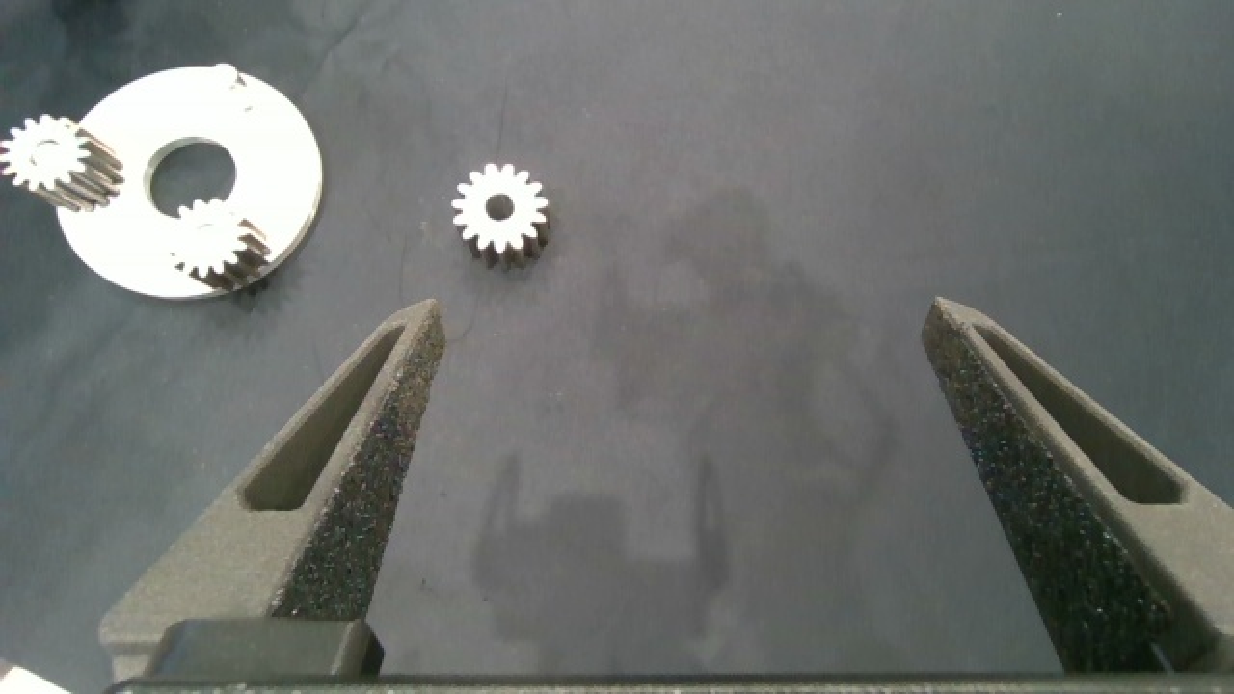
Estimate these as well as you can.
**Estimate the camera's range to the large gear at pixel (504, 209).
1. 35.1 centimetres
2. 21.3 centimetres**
1. 35.1 centimetres

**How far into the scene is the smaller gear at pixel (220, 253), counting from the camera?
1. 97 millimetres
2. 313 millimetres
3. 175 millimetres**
2. 313 millimetres

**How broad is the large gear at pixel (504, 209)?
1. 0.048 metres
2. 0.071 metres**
1. 0.048 metres

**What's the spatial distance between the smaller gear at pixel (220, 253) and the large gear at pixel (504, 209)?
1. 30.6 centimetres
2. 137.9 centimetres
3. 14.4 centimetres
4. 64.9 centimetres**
3. 14.4 centimetres

